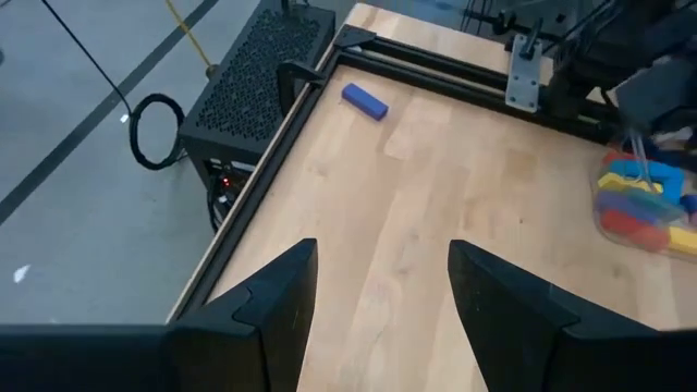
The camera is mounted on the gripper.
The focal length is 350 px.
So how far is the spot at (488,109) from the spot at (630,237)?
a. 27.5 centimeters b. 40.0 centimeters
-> a.
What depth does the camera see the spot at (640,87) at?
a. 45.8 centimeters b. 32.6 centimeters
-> b.
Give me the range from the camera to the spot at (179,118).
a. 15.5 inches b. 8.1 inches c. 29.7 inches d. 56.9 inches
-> d.
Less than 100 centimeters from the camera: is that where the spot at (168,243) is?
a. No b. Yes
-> a.
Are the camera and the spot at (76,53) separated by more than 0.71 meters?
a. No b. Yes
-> b.
